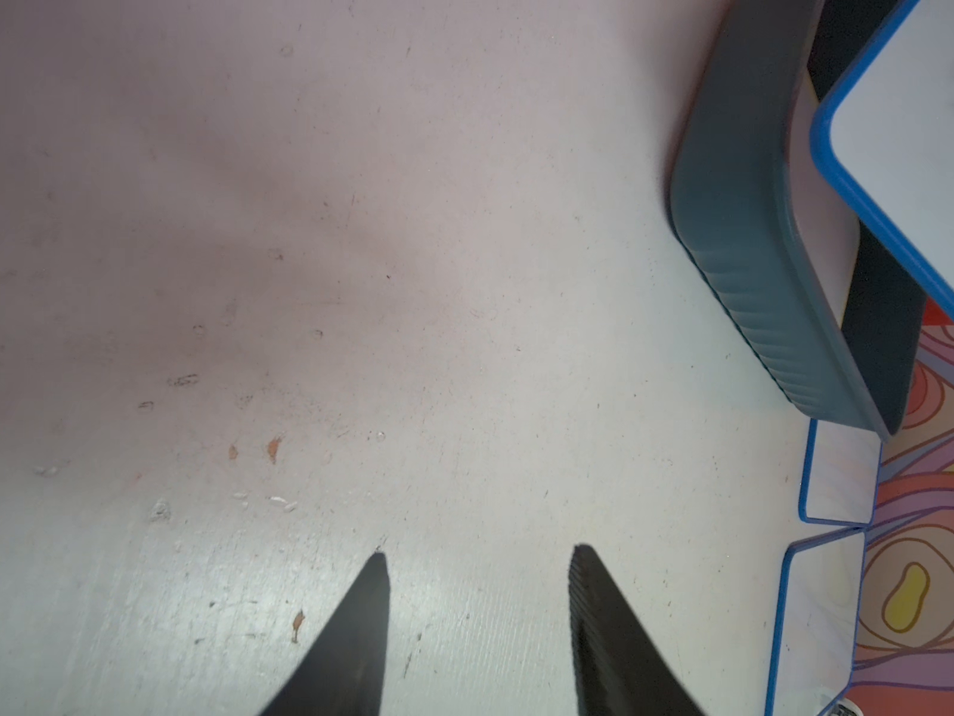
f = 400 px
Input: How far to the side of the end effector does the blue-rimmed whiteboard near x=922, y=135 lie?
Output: 0.205 meters to the right
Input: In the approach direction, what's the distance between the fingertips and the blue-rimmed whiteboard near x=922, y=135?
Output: About 0.138 meters
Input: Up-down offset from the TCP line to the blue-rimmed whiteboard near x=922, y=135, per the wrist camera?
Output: 0.089 meters up
